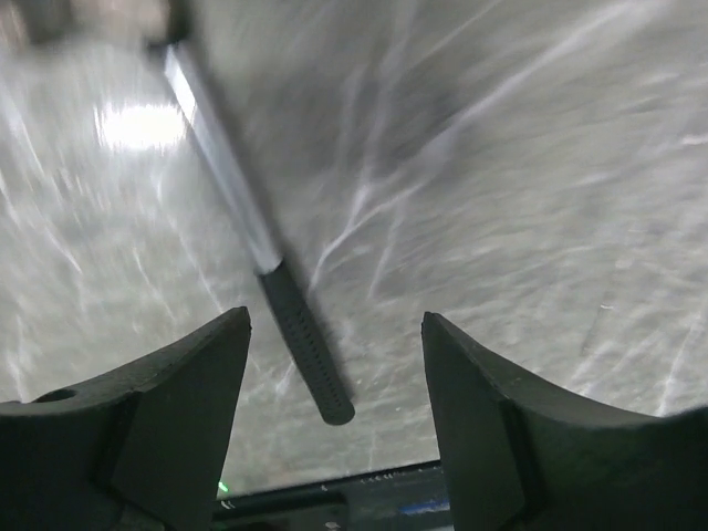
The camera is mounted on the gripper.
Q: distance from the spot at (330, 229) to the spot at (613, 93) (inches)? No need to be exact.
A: 5
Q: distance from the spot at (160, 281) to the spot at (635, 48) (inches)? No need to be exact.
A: 9
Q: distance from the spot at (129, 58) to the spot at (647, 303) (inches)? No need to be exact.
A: 12
